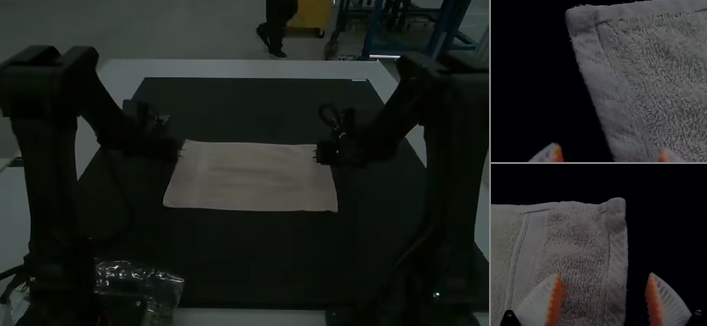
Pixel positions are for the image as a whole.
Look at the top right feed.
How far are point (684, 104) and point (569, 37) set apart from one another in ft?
0.186

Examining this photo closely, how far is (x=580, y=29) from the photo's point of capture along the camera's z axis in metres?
0.136

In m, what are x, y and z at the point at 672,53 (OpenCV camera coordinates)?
(0.032, -0.012, 0.135)

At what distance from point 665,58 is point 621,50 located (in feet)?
0.065

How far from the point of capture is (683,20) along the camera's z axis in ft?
0.473

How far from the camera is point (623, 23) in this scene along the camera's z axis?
139mm

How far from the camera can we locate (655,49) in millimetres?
135

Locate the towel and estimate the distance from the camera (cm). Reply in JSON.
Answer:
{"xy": [683, 72], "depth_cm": 13.2}

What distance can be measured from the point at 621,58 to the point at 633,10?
0.028m

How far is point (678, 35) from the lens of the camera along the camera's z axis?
0.459ft

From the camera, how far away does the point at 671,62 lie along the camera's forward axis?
0.133 meters

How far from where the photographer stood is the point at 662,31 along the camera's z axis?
0.140 metres

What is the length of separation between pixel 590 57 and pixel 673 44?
38mm

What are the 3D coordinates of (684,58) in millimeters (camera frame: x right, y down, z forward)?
(38, -10, 135)

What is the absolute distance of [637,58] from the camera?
13.2 cm
